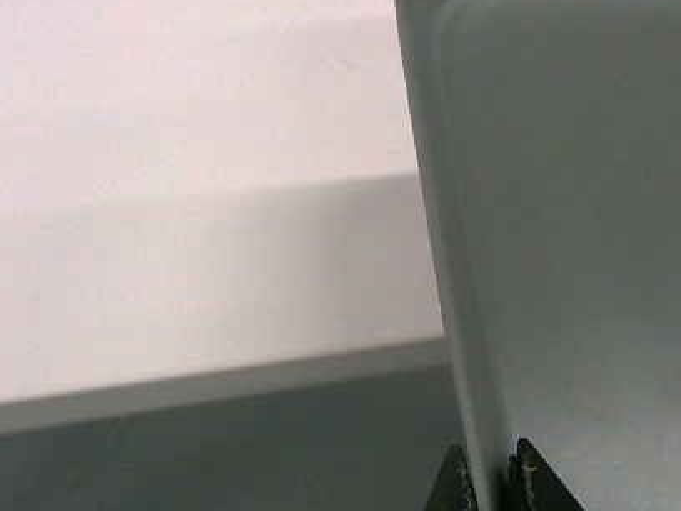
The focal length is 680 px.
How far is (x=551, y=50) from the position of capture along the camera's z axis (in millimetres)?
152

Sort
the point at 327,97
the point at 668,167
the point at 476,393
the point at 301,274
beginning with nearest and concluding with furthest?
the point at 476,393 < the point at 668,167 < the point at 301,274 < the point at 327,97

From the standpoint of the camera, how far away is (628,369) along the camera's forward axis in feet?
0.35

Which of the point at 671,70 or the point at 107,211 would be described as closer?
the point at 671,70

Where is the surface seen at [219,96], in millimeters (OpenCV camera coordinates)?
(-50, -66, 294)

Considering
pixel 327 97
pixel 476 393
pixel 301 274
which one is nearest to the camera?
pixel 476 393

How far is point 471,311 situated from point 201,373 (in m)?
0.13

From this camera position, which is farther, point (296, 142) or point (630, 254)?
point (296, 142)

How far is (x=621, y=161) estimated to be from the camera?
0.436 feet

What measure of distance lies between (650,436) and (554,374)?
18mm

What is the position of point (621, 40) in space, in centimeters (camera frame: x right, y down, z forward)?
(6.5, -5.0, 15.2)

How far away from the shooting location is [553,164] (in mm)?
134

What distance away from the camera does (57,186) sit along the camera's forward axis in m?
0.27

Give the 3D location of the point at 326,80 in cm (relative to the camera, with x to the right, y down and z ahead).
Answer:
(-0.6, -7.4, 29.6)

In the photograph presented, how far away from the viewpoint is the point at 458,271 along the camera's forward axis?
12.0 centimetres

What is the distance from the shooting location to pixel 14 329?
235 mm

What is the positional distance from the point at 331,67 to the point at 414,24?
15.4 centimetres

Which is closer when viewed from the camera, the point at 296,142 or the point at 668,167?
the point at 668,167

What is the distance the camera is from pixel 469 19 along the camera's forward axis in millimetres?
156

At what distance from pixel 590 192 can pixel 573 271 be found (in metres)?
0.02

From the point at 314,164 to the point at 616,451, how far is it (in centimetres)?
18.8

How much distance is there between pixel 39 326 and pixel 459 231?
167 mm

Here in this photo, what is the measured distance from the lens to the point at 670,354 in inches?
4.25
